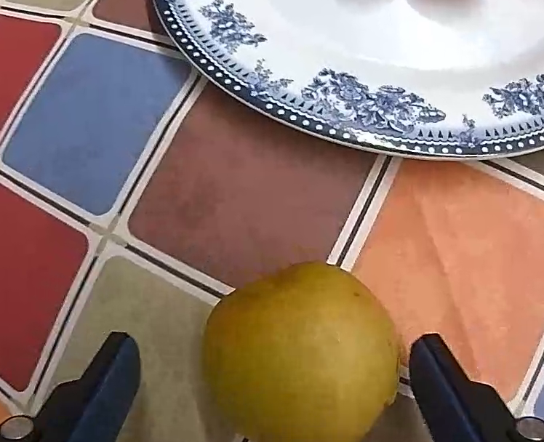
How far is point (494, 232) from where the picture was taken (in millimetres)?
131

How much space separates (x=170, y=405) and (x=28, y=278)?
73mm

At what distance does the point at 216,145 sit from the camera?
0.151 metres

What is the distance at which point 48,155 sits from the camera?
0.530ft

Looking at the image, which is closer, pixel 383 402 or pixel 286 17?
pixel 383 402

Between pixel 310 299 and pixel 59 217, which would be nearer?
pixel 310 299

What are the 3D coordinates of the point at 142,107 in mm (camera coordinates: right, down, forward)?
(-49, -42, 159)

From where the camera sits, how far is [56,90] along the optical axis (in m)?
0.169

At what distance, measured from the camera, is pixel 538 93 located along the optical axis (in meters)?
0.128

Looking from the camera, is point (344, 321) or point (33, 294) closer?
point (344, 321)

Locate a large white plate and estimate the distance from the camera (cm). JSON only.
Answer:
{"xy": [374, 108], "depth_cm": 13.4}

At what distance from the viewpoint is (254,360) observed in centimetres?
9.0

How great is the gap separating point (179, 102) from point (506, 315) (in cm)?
13.4

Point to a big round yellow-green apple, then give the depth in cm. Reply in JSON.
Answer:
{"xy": [302, 359], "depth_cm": 8.9}

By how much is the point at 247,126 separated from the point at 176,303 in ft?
0.211

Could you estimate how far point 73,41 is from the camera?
0.571ft

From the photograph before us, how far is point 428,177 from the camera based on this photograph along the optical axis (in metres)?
0.138

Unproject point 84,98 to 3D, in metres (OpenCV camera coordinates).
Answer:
(-0.076, -0.050, 0.165)

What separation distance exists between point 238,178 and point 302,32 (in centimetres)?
5.8
